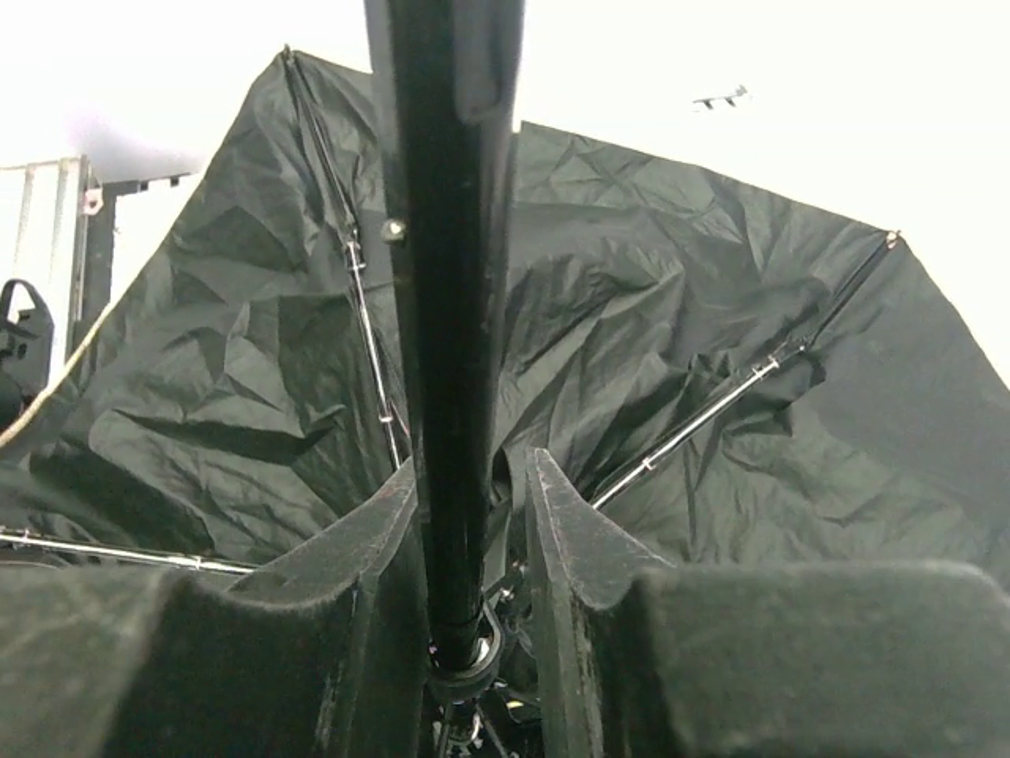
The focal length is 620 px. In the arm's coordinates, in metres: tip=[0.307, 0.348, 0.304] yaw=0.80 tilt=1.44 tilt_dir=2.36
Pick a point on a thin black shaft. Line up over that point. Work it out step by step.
Thin black shaft: pixel (439, 150)
Going straight down, the gripper lands at: (463, 658)
Gap right in the picture ≈ -0.008 m
Gap up in the picture ≈ -0.016 m (measured in the arm's xy plane; from this camera angle, the point appears above the landing spot)
Picture right, in the arm's axes = (cos(yaw), sin(yaw)) = (cos(0.80), sin(0.80)) = (0.697, 0.717)
Picture up, in the arm's axes = (-sin(yaw), cos(yaw)) = (-0.717, 0.697)
Move = gap right × picture right + gap up × picture up = -0.008 × (0.697, 0.717) + (-0.016) × (-0.717, 0.697) = (0.006, -0.017) m
Goal = tip + move = (0.307, 0.348) + (0.006, -0.017) = (0.313, 0.331) m
Length of the move = √(0.006² + (-0.017)²) = 0.018 m
Lined up to begin with (within 0.02 m)? 0.018 < 0.02, so yes
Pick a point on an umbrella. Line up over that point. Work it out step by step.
Umbrella: pixel (674, 387)
Going straight down, the gripper lands at: (463, 658)
Gap right in the picture ≈ 0.134 m
Gap up in the picture ≈ 0.154 m
Picture right, in the arm's axes = (cos(yaw), sin(yaw)) = (cos(0.80), sin(0.80)) = (0.697, 0.717)
Picture up, in the arm's axes = (-sin(yaw), cos(yaw)) = (-0.717, 0.697)
Move = gap right × picture right + gap up × picture up = 0.134 × (0.697, 0.717) + 0.154 × (-0.717, 0.697) = (-0.017, 0.203) m
Goal = tip + move = (0.307, 0.348) + (-0.017, 0.203) = (0.290, 0.551) m
Length of the move = √((-0.017)² + 0.203²) = 0.204 m
Lined up to begin with (within 0.02 m)? 0.204 ≥ 0.02, so no
